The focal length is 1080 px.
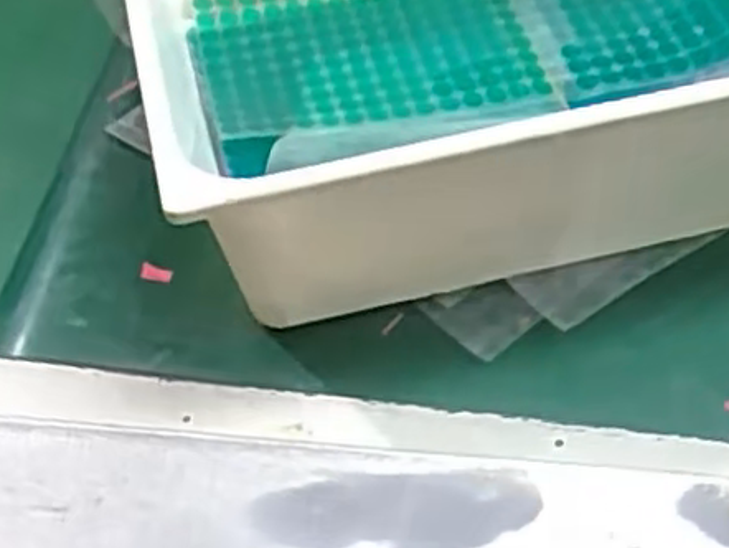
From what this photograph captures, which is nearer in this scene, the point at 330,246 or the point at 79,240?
the point at 330,246

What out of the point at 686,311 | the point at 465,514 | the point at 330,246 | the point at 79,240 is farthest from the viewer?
the point at 79,240

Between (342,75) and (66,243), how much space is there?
172 mm

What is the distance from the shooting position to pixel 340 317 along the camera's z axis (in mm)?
512

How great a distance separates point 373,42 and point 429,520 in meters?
0.36

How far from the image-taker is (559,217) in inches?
18.60

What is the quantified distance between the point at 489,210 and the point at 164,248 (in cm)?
17.9

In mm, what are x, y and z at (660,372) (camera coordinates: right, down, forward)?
(135, 45, 488)

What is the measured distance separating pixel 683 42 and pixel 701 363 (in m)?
0.20

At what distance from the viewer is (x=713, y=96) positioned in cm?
43.0

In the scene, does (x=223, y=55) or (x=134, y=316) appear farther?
(x=223, y=55)

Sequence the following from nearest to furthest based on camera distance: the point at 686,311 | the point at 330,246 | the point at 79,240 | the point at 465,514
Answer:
1. the point at 465,514
2. the point at 330,246
3. the point at 686,311
4. the point at 79,240

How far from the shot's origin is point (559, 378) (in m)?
0.49

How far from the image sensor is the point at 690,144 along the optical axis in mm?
449

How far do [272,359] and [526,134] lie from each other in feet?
0.54

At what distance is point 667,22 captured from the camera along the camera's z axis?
1.994ft

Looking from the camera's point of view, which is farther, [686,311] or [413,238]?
[686,311]

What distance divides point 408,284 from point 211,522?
0.20m

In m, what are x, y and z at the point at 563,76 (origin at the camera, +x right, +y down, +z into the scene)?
(0.107, -0.105, 0.585)

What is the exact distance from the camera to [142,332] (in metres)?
0.53

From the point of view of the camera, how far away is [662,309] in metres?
0.50

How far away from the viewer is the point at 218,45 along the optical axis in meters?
0.61

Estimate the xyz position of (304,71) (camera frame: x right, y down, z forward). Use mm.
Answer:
(-33, -108, 591)
